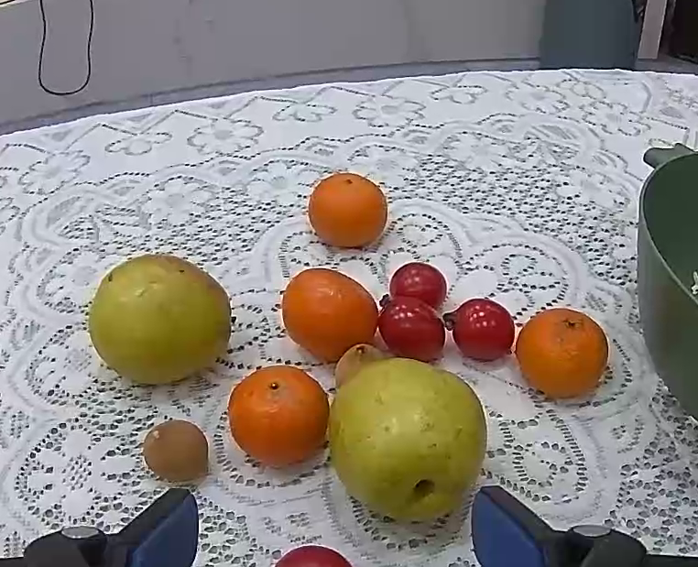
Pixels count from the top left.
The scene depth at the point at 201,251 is forty-one centimetres.
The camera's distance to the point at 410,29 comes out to one hundred sixty-one centimetres.
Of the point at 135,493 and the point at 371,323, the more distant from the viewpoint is the point at 371,323.
